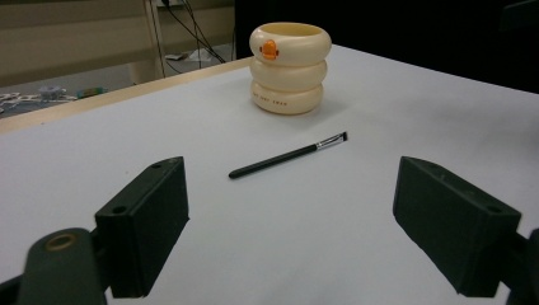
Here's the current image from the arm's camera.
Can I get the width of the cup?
100mm
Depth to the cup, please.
314mm
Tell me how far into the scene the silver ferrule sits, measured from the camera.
325mm
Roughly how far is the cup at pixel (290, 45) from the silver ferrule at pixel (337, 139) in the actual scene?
121mm
